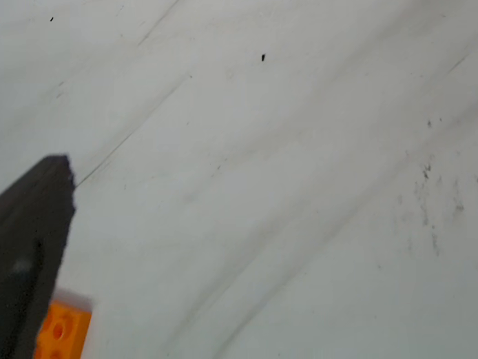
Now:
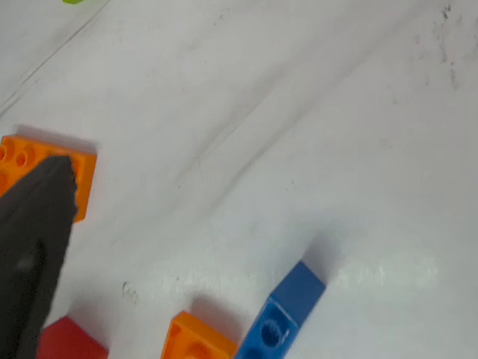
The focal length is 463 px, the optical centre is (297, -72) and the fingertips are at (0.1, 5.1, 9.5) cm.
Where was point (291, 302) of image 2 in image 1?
out of view
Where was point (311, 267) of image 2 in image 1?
out of view
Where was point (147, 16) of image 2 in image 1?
[151, 164]
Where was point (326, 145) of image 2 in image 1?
[312, 312]
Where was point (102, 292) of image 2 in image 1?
out of view
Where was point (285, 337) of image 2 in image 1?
out of view
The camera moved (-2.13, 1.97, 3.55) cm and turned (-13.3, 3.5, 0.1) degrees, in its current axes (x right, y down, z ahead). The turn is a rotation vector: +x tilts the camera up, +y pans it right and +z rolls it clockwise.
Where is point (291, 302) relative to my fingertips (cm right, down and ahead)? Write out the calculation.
Same point in image 1: out of view, so can't triangulate
Depth: about 18.6 cm
Right of the camera: about -0.2 cm
Down from the camera: about 14.0 cm
Offset = (right, down, depth) - fingertips = (-0.2, 14.0, 18.6) - (0.1, 5.1, 9.5) = (-0.3, 8.9, 9.1) cm
Between the fingers? no
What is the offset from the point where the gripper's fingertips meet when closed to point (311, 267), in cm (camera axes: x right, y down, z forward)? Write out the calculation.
Same point in image 1: out of view, so can't triangulate
Depth: about 21.2 cm
Right of the camera: about 0.7 cm
Down from the camera: about 14.5 cm
Offset = (right, down, depth) - fingertips = (0.7, 14.5, 21.2) - (0.1, 5.1, 9.5) = (0.6, 9.4, 11.7) cm
Between the fingers? no
